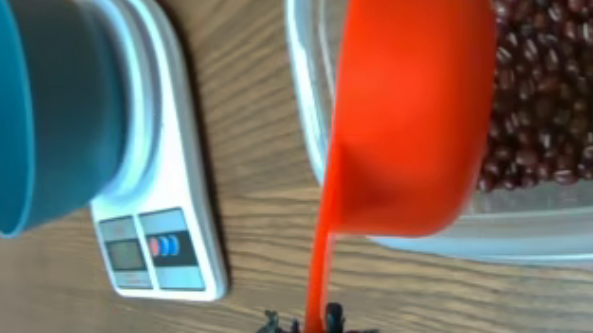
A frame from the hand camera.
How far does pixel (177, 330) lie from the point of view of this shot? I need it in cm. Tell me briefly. Looks like 46.1 centimetres.
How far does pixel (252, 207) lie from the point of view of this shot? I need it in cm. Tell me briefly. Looks like 37.0 centimetres.
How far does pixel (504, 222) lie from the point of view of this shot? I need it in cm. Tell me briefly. Looks like 16.1 centimetres.
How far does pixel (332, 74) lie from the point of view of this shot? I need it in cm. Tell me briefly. Looks like 20.9 centimetres.
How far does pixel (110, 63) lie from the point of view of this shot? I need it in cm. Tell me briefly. Looks like 38.4 centimetres.
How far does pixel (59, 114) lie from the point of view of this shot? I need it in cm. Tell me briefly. Looks like 34.8 centimetres.
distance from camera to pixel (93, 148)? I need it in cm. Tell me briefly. 37.6 centimetres, roughly.
